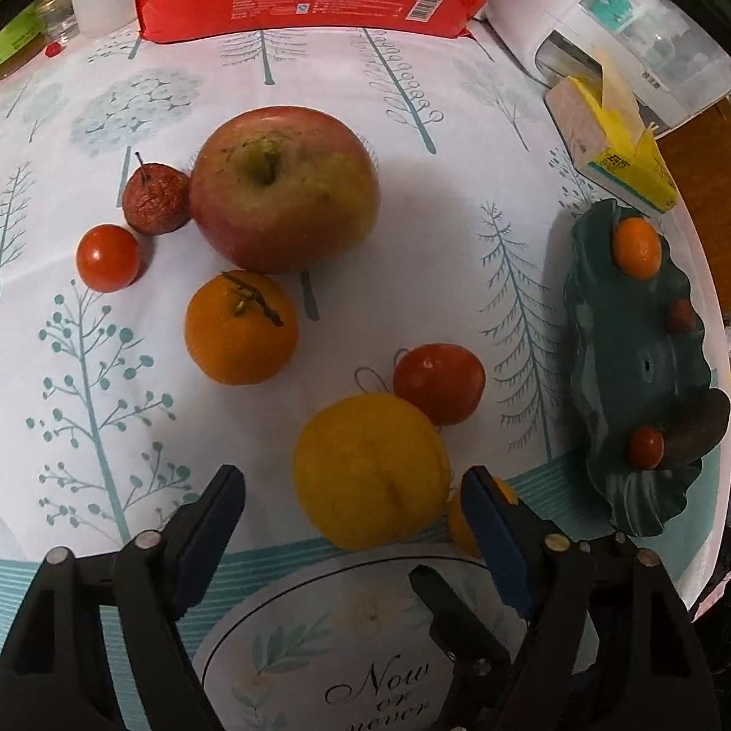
(1) Looking at the tangerine and the cherry tomato seen at 107,258, which would measure shorter in length if you took a ruler to it?
Solution: cherry tomato
(2) Down or up in the picture: which way must the plate seen at 632,366 go to end up at the small wrinkled red fruit seen at 156,198?
Solution: up
(3) Which vertical direction in the frame gets the large yellow fruit seen at 370,469 over to the small wrinkled red fruit seen at 156,198?
Solution: up
(4) To head to the large yellow fruit seen at 370,469, should the apple move down or up in the image?
Solution: down
